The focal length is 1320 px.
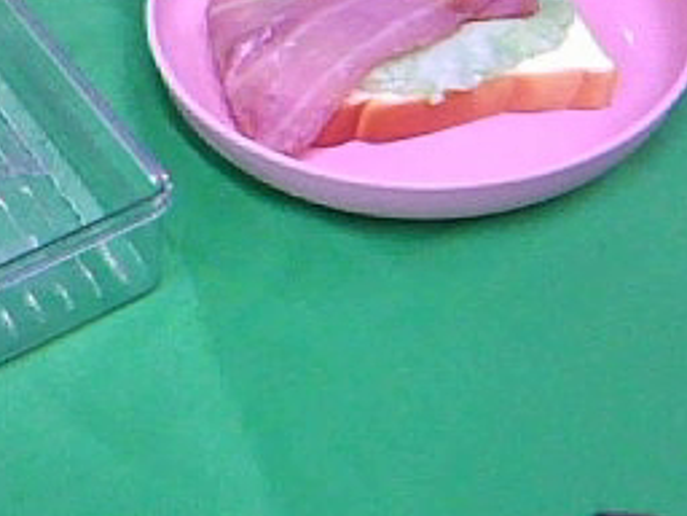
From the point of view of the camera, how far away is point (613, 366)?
446 mm

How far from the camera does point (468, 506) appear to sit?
0.409 metres

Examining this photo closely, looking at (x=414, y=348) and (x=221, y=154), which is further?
(x=221, y=154)

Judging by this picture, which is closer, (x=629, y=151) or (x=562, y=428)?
(x=562, y=428)

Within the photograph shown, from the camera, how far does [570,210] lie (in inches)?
19.32

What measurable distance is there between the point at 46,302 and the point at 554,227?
0.182 meters

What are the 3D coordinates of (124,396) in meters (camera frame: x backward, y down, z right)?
(-0.428, 0.045, -0.071)

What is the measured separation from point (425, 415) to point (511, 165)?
0.379 feet

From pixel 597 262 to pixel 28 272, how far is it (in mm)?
197

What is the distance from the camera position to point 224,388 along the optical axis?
433mm

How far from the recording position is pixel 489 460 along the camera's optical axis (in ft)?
1.377

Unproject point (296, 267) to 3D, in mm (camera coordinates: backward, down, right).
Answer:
(-467, 3, -16)

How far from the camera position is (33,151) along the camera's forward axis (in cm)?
49.9

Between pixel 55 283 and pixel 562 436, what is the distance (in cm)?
16.8

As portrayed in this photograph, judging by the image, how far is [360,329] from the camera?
17.76 inches

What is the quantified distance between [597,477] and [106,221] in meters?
0.170

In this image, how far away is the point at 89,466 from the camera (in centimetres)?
41.0

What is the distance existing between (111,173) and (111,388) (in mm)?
78

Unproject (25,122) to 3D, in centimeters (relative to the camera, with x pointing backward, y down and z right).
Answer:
(-50.8, -5.3, -12.4)

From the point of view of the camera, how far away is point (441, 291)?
46.3 cm

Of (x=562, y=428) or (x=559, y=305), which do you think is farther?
(x=559, y=305)

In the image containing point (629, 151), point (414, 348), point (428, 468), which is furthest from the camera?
point (629, 151)

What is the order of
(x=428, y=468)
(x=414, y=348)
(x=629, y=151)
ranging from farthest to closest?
(x=629, y=151), (x=414, y=348), (x=428, y=468)
